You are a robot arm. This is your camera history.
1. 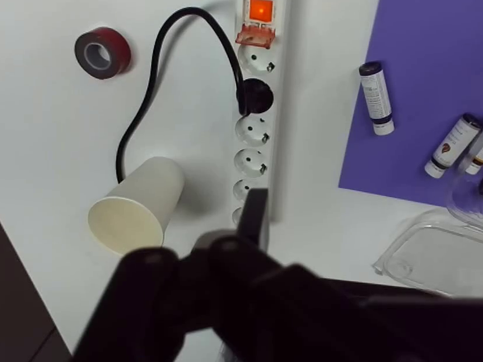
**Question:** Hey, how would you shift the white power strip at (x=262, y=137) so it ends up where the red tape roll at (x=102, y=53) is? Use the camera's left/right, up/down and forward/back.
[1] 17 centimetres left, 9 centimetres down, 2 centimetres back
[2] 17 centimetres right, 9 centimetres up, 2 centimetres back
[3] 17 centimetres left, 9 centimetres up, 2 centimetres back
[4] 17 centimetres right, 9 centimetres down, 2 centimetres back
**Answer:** [3]

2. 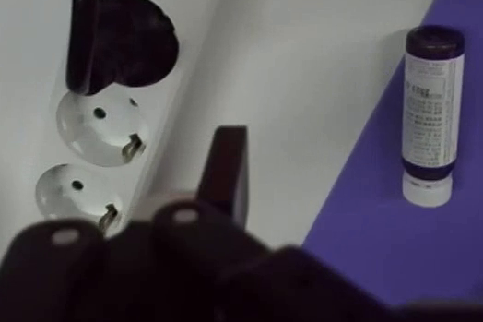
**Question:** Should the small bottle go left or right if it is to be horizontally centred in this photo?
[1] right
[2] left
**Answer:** [2]

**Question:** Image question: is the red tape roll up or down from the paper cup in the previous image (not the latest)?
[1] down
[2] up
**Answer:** [2]

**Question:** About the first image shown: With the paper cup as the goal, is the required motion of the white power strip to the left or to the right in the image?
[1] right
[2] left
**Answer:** [2]

